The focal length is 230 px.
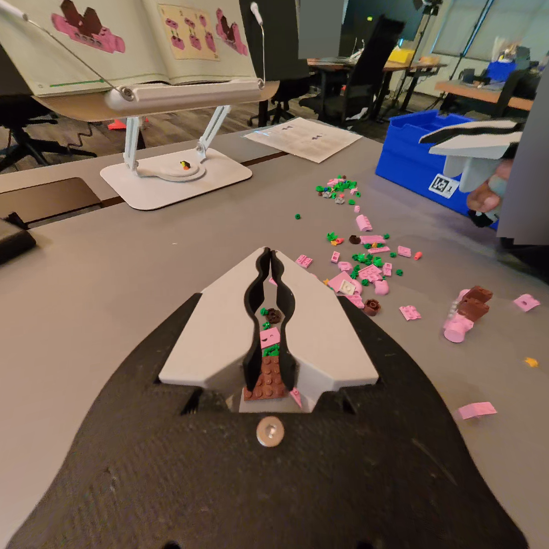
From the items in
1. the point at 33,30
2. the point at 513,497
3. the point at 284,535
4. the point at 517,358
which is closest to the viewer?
the point at 284,535

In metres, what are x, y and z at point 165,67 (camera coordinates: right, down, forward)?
(-0.121, -0.231, 0.257)

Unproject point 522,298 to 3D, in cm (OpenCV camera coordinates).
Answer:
(29.5, 2.8, 27.4)

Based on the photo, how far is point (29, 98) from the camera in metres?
1.312

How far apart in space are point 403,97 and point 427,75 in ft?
2.597

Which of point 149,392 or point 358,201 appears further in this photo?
point 358,201

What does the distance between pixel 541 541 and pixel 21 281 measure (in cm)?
46.3

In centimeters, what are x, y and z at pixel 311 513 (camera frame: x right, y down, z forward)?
(0.6, 4.1, 4.0)

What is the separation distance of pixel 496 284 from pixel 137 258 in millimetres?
452

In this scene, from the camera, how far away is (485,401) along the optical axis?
0.649 ft

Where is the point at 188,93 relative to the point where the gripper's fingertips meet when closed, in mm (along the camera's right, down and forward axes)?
(-99, -194, 113)

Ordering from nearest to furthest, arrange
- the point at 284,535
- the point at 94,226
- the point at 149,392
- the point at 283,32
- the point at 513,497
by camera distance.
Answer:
1. the point at 284,535
2. the point at 149,392
3. the point at 513,497
4. the point at 94,226
5. the point at 283,32

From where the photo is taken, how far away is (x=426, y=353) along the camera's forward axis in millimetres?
224

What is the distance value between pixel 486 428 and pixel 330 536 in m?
0.231

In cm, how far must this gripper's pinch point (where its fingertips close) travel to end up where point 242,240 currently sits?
16.8

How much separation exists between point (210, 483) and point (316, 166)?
547 mm

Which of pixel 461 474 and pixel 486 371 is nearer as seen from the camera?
pixel 461 474

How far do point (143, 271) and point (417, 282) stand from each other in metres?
0.328

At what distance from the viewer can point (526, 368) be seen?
22.2 cm

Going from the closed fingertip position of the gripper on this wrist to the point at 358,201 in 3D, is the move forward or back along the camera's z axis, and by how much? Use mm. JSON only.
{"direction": "forward", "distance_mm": 263}

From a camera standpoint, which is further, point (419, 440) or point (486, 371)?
point (486, 371)

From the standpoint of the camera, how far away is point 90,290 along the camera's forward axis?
0.773 feet

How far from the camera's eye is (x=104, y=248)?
0.277 m

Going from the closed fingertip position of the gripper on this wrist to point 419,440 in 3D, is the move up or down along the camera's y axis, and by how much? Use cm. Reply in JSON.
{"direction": "down", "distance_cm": 5.2}

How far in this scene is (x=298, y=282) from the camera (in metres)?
0.104

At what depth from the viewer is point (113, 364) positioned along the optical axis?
0.190 m

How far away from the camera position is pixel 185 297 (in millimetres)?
241
